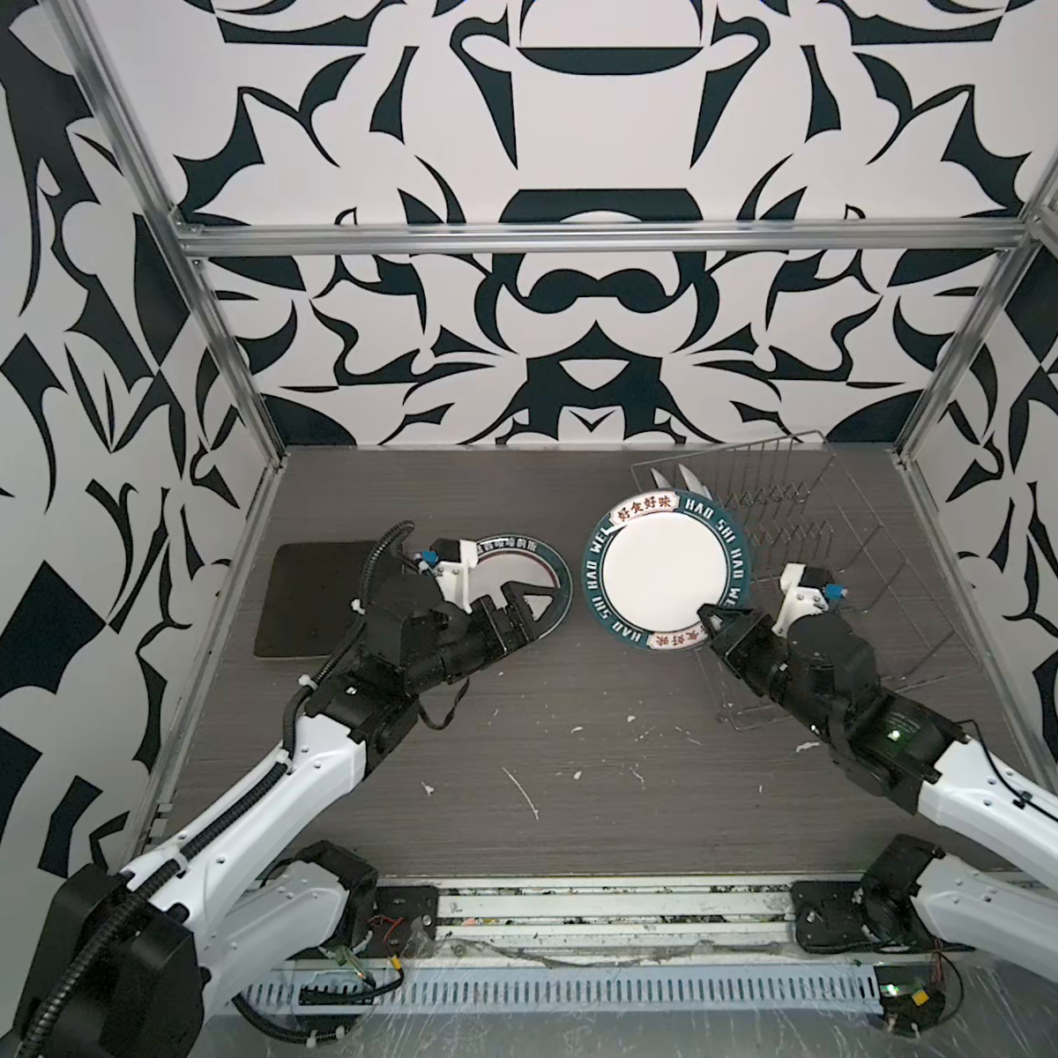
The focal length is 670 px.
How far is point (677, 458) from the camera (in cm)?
108.7
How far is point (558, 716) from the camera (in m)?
0.914
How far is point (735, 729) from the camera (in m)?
0.793
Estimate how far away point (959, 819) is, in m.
0.525
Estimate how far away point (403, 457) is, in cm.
126.7
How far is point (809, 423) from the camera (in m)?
1.260
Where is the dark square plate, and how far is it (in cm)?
(290, 569), 104.9 cm
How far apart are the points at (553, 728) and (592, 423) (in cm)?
58.2
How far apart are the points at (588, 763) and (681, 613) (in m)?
0.249
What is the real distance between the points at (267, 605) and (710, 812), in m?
0.695
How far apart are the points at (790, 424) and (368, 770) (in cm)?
99.2
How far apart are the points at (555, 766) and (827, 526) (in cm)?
54.4
